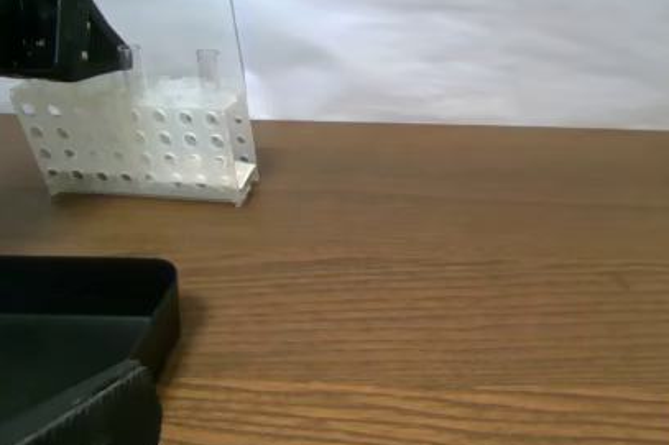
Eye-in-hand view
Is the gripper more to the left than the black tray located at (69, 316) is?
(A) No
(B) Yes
(A)
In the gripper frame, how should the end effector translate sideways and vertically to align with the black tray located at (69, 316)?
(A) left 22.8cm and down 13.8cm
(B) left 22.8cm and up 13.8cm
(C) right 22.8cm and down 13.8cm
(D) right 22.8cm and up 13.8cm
(A)
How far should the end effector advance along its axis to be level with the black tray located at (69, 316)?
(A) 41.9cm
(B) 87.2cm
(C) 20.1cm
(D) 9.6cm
(C)
